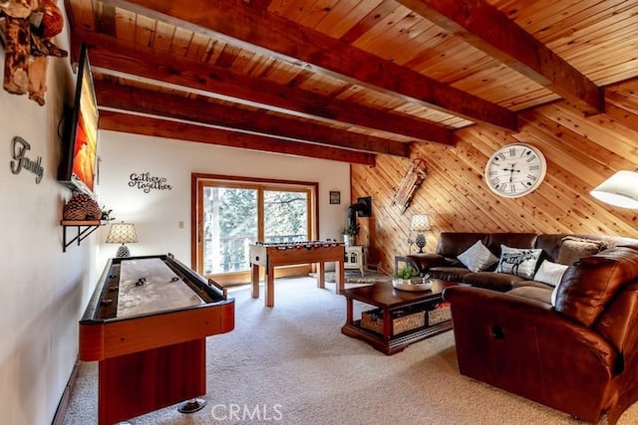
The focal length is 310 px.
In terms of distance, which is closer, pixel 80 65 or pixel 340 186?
pixel 80 65

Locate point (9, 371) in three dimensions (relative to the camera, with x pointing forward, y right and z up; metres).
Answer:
(1.09, -1.07, -0.55)

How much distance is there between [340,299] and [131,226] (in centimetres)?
312

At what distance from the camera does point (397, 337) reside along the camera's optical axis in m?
2.84

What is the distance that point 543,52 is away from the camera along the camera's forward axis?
259 cm

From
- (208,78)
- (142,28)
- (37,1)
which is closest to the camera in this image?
(37,1)

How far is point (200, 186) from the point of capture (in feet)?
17.6

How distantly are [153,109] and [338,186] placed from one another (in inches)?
163

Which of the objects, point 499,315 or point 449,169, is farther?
point 449,169

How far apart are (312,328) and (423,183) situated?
3.51 meters

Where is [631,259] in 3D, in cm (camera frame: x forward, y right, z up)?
(173, 173, -26)

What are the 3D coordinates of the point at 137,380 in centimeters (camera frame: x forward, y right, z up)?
(178, -103, -96)

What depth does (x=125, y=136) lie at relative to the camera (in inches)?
185

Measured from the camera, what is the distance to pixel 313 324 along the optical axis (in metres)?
3.42

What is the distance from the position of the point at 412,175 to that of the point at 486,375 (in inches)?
159

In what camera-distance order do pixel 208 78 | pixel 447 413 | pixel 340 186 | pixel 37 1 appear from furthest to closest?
1. pixel 340 186
2. pixel 208 78
3. pixel 447 413
4. pixel 37 1

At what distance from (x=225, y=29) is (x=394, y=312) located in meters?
2.71

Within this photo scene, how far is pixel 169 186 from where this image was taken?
501cm

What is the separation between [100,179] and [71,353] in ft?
9.78

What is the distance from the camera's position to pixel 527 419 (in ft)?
5.98

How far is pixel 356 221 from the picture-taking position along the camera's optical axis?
6.80m

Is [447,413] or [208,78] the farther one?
[208,78]

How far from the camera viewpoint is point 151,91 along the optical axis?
3.51 metres
